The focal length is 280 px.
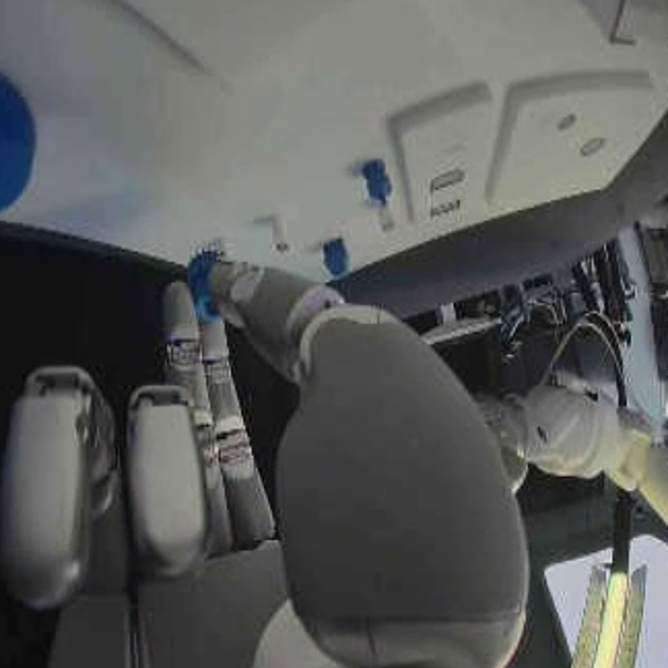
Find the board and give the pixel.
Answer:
(203, 38)

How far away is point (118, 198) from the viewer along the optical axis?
0.11 metres

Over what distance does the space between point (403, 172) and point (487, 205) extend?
0.362 ft

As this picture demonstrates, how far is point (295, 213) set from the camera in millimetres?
181

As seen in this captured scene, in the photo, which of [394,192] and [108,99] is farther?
[394,192]

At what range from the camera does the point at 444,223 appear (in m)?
0.24

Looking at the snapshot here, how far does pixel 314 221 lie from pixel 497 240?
9.69 inches

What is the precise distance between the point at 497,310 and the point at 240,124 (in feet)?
5.58

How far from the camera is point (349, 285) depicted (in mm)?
355

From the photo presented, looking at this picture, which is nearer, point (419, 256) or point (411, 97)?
point (411, 97)

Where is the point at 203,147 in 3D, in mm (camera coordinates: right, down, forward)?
(-54, -68, 106)

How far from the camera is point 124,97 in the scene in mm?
68

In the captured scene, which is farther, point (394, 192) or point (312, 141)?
point (394, 192)

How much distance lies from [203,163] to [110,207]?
5.4cm

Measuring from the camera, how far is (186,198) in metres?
0.13

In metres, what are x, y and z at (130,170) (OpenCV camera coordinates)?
(-0.087, -0.064, 0.098)

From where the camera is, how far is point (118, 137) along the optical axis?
0.263 feet

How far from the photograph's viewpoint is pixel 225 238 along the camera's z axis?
0.18m
